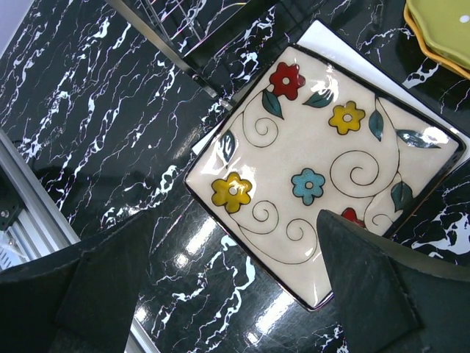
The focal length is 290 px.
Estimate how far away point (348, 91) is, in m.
0.296
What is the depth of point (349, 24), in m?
0.344
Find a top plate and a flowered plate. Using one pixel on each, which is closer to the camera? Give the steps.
Top plate: at (443, 21), depth: about 27.7 cm
Flowered plate: at (316, 140), depth: about 30.5 cm
Depths: 27.7 < 30.5
Closer to the camera: top plate
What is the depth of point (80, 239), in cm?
46.7
